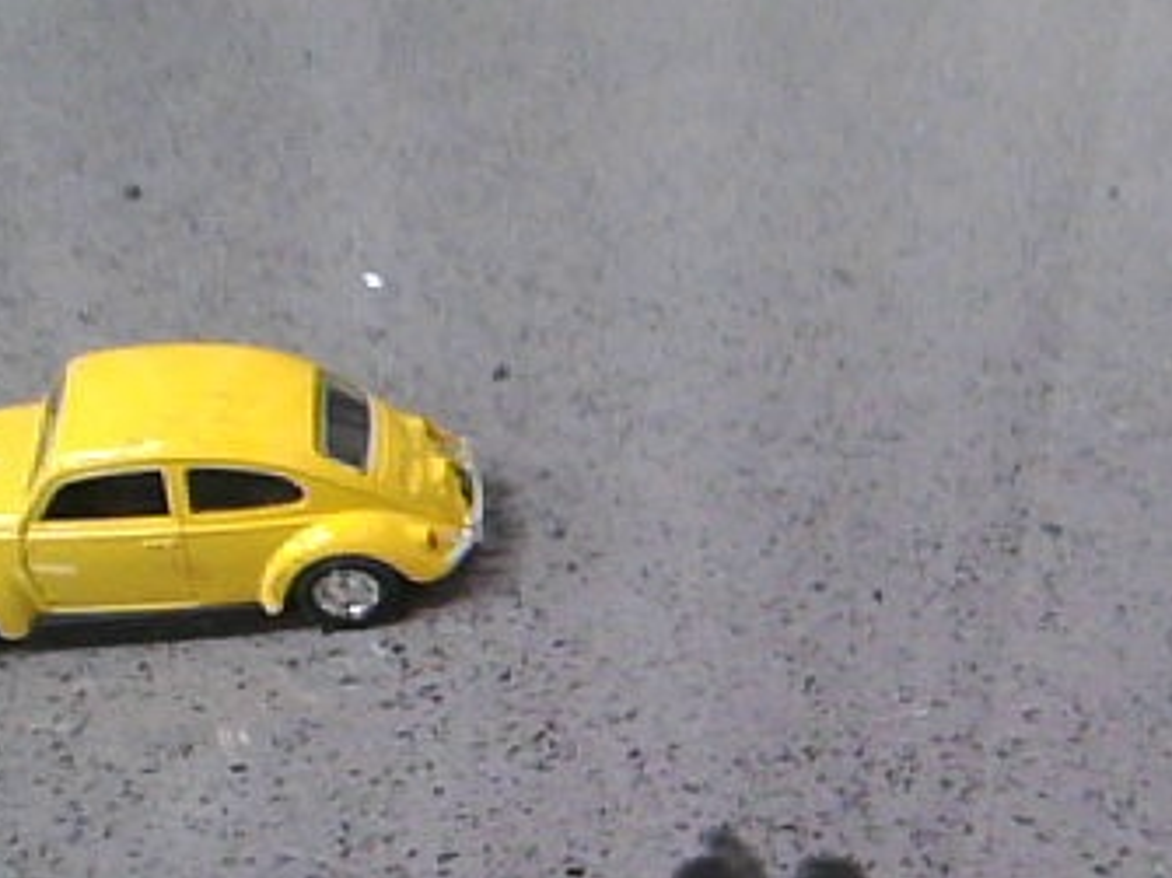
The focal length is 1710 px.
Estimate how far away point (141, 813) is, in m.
0.279
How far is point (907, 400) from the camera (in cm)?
38.1
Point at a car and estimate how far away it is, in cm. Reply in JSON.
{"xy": [187, 477], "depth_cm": 29.5}
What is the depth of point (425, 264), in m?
0.415
